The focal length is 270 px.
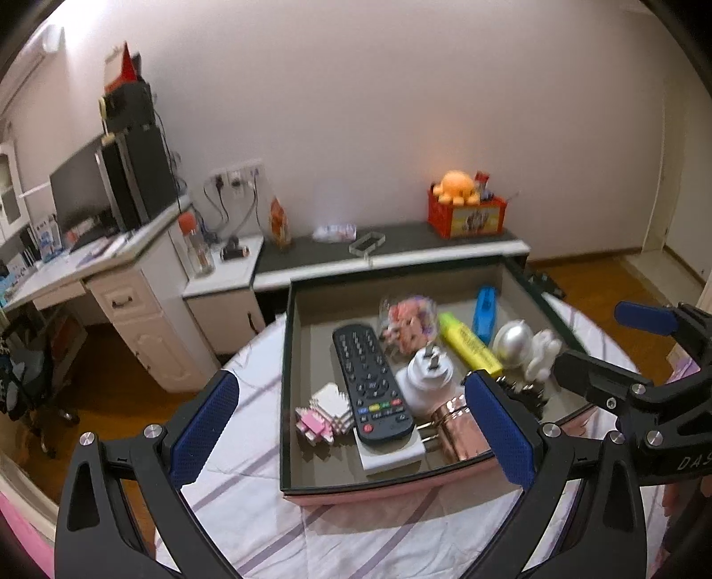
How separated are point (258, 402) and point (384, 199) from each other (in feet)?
3.729

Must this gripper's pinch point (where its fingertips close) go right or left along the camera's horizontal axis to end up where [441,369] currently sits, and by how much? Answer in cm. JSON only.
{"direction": "right", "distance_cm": 7.3}

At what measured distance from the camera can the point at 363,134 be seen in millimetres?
1025

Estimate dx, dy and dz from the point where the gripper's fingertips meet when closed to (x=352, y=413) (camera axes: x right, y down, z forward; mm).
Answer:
(3, 64, 80)

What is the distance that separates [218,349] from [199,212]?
64.2 cm

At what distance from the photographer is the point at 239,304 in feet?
3.240

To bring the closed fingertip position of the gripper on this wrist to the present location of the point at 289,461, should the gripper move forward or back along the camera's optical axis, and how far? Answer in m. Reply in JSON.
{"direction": "forward", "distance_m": 0.038}

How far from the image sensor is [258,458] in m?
0.203

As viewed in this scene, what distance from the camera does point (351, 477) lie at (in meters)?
0.187

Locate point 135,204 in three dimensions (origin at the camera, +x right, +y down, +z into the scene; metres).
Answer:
(-0.776, -0.321, 0.733)

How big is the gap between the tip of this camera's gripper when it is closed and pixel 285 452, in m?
0.094

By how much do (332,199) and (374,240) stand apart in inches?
10.69

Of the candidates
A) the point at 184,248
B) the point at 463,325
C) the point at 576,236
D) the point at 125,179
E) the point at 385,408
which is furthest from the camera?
the point at 576,236

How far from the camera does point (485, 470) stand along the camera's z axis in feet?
0.554

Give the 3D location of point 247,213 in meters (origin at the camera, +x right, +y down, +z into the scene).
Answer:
(-0.464, -0.362, 1.157)

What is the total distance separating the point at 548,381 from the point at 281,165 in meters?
1.168

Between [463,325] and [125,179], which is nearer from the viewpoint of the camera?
[463,325]

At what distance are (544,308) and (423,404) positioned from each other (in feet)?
0.586

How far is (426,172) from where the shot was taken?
1.153 m

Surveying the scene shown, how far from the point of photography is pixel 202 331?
1053 mm

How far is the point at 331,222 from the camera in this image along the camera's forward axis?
125.4 centimetres

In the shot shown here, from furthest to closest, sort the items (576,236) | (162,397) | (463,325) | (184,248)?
1. (576,236)
2. (162,397)
3. (184,248)
4. (463,325)

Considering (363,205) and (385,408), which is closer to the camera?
(385,408)

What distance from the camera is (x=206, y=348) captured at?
3.519 ft

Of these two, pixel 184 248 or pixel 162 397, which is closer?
pixel 184 248

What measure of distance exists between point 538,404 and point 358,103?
1.164 m

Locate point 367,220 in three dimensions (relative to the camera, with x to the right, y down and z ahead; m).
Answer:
(0.089, -0.343, 1.271)
